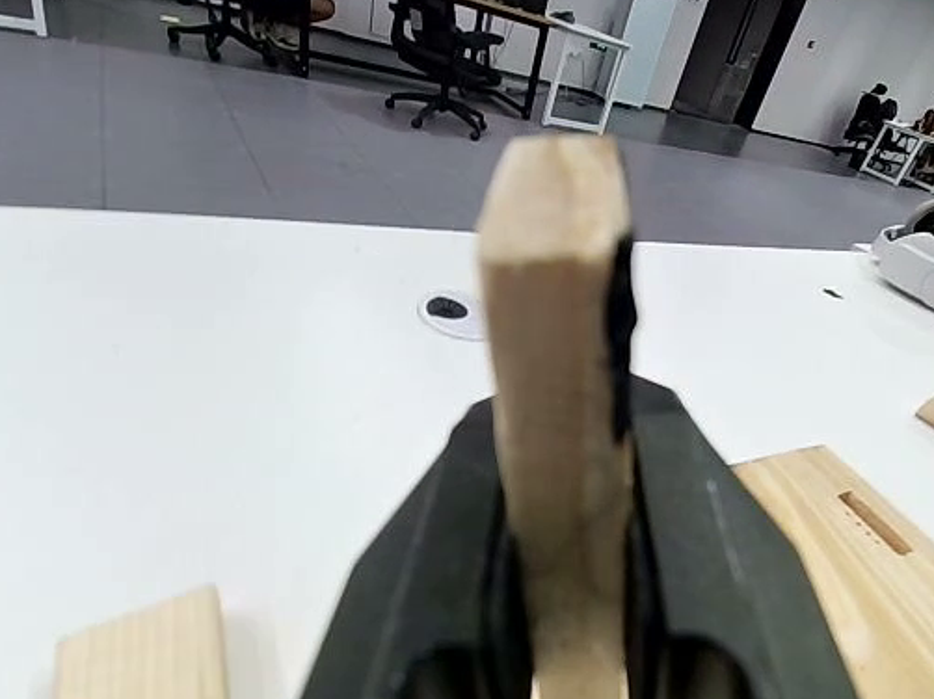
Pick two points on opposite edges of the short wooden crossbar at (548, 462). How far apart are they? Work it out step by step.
True size ≈ 1.4 cm
Endpoints: (499, 465), (633, 459)
Apparent size = √((633 − 499)² + (465 − 459)²) = 134 px
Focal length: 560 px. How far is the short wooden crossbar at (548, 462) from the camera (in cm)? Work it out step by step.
Distance = focal length × true size / apparent size = 560 × 1.4 / 134 = 5.9 cm
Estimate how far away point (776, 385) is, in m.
0.466
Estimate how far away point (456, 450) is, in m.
0.069
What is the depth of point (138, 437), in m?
0.259
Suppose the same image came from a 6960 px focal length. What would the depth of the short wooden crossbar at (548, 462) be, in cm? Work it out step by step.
Distance = focal length × true size / apparent size = 6960 × 1.4 / 134 = 72.7 cm
